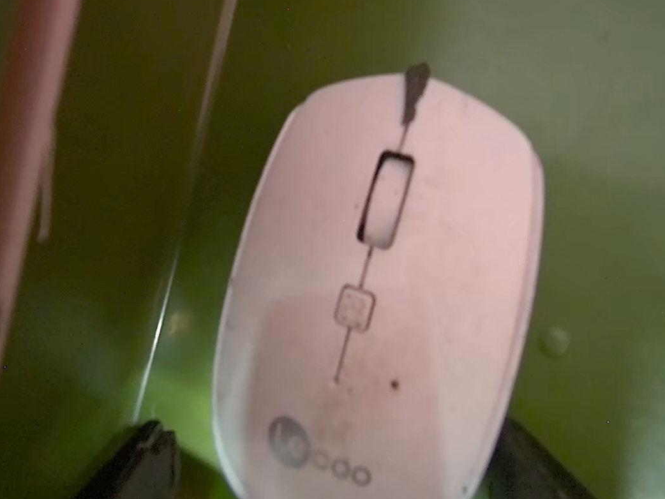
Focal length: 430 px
Find the gripper-frame vertical offset from the pointing axis to the silver oval plastic mouse.
Up 3.4 centimetres.

Which direction, left or right, aligns the end effector with the silver oval plastic mouse?
Right.

